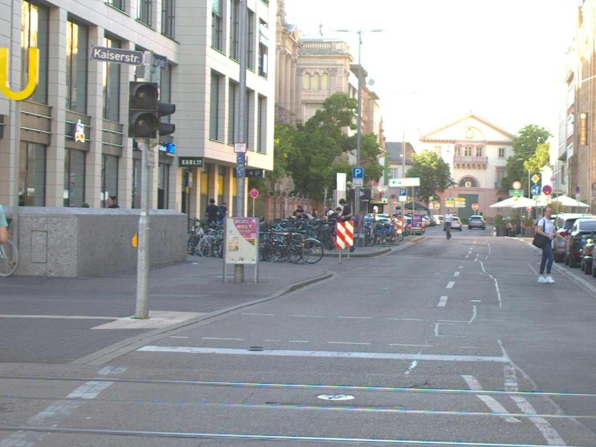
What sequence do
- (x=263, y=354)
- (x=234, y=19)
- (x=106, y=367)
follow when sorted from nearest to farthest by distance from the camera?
(x=106, y=367)
(x=263, y=354)
(x=234, y=19)

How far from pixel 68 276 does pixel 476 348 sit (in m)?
13.1

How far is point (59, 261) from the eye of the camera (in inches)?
1173

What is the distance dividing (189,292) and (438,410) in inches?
624

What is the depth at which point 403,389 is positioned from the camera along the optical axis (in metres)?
14.0

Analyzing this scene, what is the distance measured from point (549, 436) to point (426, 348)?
6.99 meters

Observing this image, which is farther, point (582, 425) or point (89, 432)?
point (582, 425)

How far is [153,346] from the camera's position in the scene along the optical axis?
675 inches

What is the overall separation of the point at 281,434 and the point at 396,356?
19.8 ft

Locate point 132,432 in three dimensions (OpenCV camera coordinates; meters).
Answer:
(-1.17, 1.47, 10.87)

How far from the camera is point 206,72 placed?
71.8m

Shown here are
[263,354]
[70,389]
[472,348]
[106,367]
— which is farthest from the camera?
[472,348]

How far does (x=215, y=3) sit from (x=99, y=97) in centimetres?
1604

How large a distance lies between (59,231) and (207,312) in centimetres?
755

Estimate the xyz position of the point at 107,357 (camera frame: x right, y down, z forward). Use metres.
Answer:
(-1.98, 1.39, 16.02)

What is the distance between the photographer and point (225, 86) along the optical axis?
238 ft

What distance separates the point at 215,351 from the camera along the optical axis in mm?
16907

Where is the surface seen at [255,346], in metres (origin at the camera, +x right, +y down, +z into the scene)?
(-0.49, 1.41, 17.65)

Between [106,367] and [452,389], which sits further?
[106,367]

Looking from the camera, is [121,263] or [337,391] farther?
[121,263]

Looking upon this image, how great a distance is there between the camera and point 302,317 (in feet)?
76.2

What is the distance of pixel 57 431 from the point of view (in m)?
10.9

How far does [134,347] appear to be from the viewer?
56.2 feet
